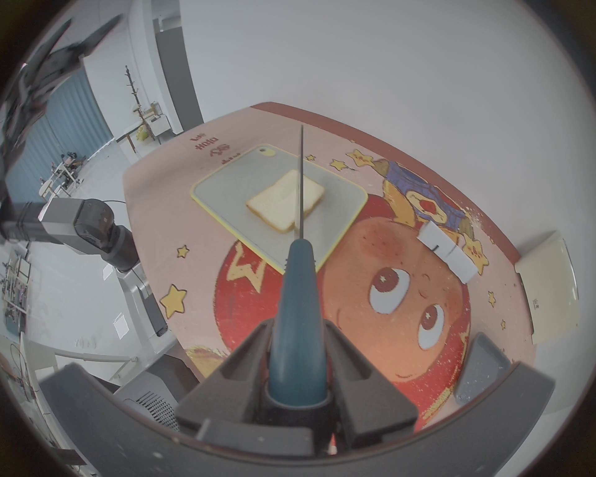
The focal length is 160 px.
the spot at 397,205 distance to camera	256mm
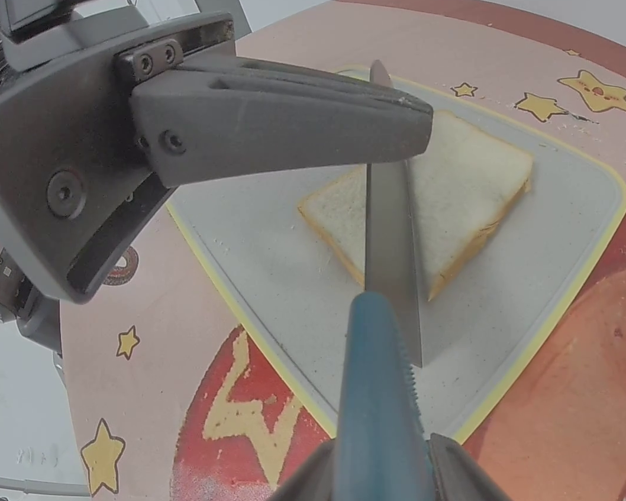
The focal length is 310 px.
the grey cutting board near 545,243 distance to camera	114mm
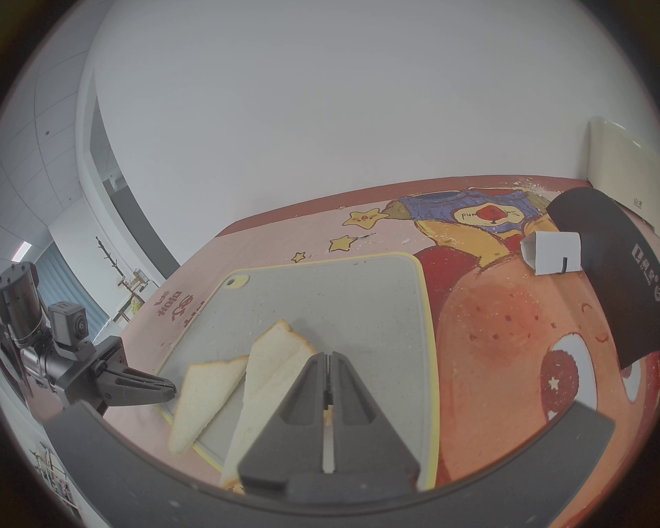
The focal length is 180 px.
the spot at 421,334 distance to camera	100mm
